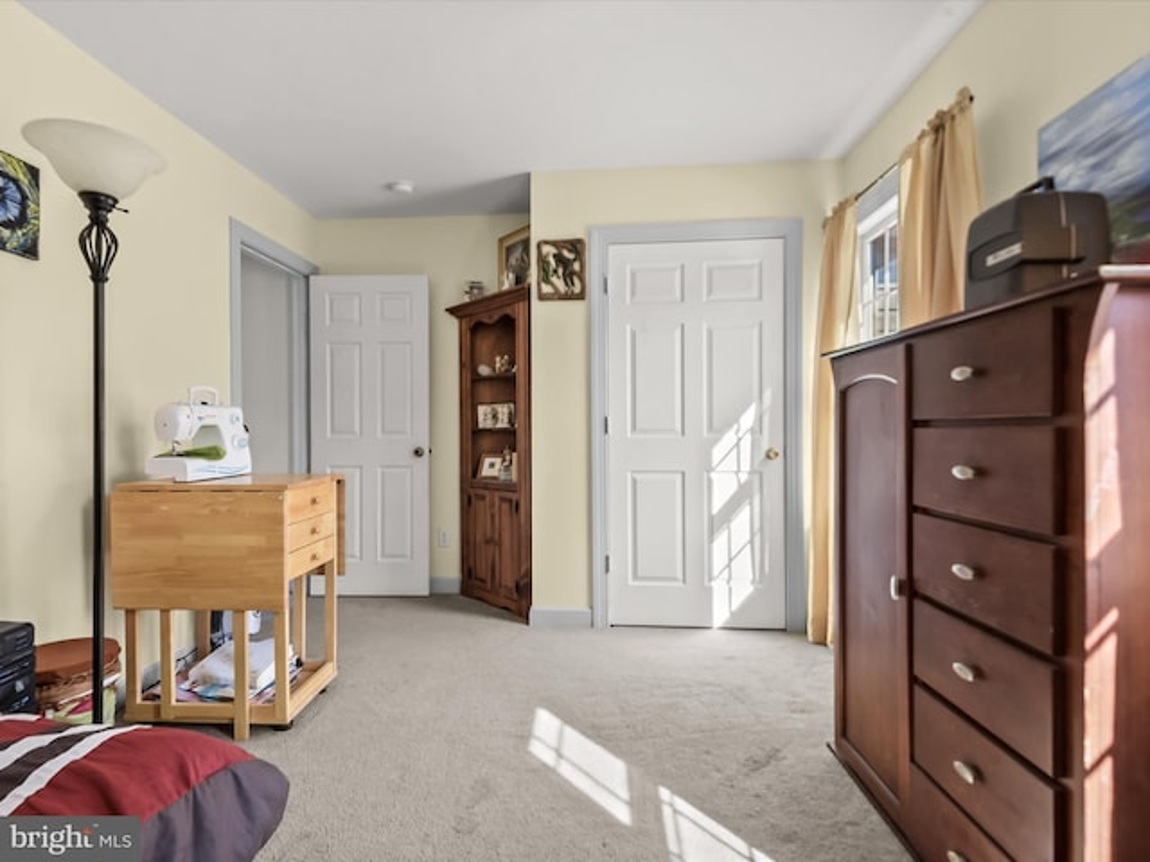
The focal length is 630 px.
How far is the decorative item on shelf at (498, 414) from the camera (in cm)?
407.0
